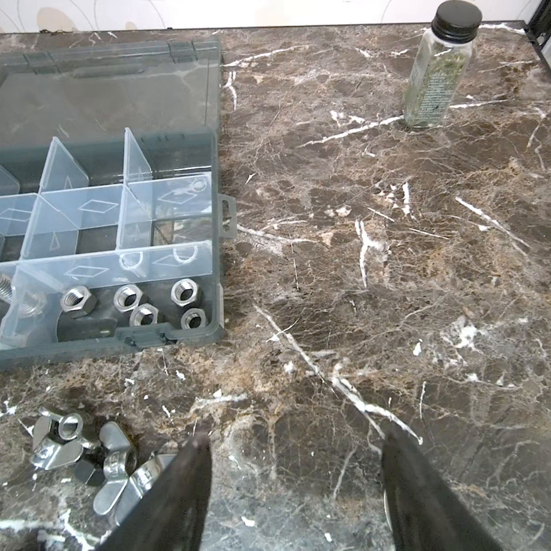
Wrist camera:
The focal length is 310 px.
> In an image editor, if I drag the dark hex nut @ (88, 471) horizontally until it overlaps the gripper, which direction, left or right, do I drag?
right
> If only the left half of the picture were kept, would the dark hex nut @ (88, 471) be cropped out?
no
